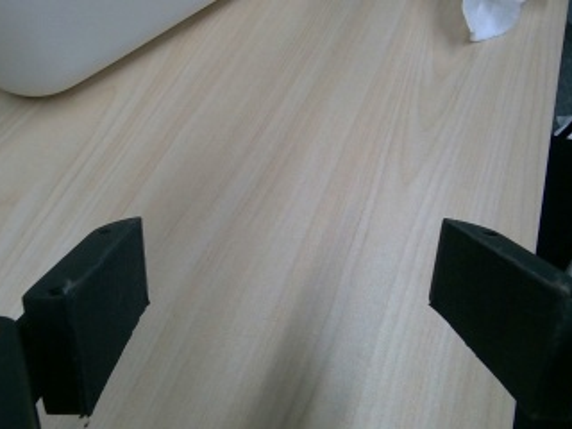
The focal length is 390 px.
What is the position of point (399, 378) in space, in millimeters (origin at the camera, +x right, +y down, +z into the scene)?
(46, 67, 163)

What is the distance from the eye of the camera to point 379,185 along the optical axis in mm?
203

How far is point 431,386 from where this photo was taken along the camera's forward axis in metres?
0.163

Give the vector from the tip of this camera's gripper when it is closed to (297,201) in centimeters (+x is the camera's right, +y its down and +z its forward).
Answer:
(0.5, -1.4, 7.9)

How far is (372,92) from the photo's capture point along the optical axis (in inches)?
9.10

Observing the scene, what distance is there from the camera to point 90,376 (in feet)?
0.226

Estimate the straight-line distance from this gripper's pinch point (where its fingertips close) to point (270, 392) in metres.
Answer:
0.075

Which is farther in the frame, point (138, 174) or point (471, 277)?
point (138, 174)

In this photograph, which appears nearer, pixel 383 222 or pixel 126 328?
pixel 126 328

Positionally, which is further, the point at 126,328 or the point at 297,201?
the point at 297,201

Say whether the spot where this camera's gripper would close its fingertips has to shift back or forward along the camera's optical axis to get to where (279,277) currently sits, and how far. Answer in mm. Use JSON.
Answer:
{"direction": "forward", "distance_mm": 61}

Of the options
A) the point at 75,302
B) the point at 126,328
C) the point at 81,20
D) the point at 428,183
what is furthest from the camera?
the point at 428,183

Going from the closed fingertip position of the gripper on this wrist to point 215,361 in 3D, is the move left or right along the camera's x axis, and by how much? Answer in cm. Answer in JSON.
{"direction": "left", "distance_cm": 2.9}

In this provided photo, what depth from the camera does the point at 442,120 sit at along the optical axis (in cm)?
22.8

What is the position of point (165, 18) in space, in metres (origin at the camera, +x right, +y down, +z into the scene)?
(-0.068, -0.110, 0.212)

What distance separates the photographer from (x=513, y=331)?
77 mm

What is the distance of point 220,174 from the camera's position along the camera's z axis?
0.194 m

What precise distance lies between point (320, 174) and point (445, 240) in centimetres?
11.1

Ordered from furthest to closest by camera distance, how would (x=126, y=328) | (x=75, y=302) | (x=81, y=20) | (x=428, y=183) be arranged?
1. (x=428, y=183)
2. (x=81, y=20)
3. (x=126, y=328)
4. (x=75, y=302)

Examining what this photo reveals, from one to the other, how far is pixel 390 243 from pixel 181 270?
0.324 feet

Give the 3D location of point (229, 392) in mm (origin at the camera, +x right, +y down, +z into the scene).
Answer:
(-22, 70, 152)

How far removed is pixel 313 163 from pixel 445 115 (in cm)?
8.7

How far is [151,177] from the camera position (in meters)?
0.189

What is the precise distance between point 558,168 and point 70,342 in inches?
16.18

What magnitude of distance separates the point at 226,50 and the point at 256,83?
3.1 cm

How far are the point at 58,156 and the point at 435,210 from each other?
0.631ft

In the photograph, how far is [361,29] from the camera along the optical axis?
0.833 feet
